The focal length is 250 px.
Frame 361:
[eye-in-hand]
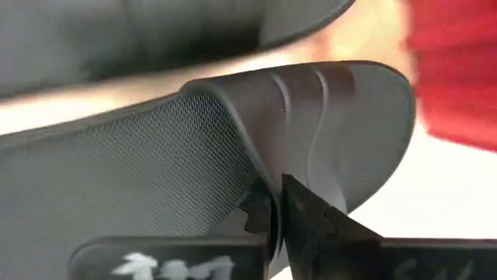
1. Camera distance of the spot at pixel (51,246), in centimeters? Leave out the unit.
12.4
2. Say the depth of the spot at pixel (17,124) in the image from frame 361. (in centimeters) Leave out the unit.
12.4
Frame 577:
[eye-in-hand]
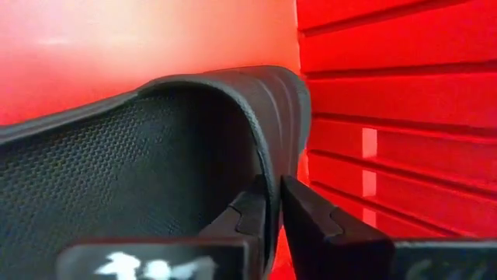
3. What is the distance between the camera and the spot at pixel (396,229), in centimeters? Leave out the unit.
17.6
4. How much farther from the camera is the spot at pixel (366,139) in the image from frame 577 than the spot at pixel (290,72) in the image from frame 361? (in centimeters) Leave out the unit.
4.5
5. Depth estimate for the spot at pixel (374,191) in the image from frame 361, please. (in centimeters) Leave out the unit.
17.8
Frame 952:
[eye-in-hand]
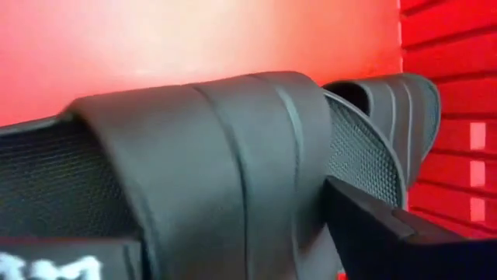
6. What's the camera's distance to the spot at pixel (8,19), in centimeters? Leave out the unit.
10.9
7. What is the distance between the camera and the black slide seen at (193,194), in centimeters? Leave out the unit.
6.8
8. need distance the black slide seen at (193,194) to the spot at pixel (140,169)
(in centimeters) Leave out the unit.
1.5
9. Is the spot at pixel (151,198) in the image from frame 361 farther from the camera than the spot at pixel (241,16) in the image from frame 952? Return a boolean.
False
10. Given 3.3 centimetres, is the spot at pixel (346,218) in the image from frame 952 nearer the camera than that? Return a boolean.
False
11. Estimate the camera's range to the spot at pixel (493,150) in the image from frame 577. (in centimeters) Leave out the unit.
12.4
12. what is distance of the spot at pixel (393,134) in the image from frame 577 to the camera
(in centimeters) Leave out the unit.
16.0
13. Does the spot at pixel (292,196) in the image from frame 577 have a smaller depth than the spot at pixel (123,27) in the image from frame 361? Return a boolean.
True
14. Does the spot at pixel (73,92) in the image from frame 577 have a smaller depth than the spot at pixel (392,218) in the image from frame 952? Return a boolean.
False
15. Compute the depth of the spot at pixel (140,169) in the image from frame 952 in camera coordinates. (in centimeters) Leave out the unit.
6.3
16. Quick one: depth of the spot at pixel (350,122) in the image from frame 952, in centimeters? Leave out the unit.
11.2
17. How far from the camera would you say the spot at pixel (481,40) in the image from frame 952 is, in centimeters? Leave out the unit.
18.9
